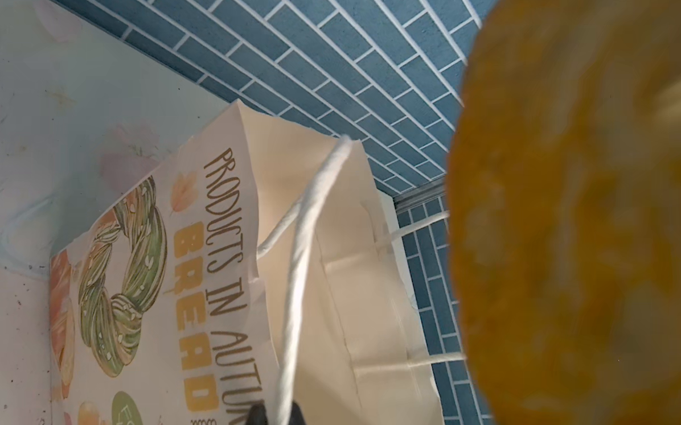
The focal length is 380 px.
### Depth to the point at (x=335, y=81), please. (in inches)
25.1 in

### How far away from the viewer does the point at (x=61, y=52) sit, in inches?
14.7 in

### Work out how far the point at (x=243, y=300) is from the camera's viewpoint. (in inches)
4.8 in

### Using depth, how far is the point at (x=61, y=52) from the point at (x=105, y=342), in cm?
34.1 cm

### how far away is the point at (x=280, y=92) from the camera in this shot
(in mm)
634 mm

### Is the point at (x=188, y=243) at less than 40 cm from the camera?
yes

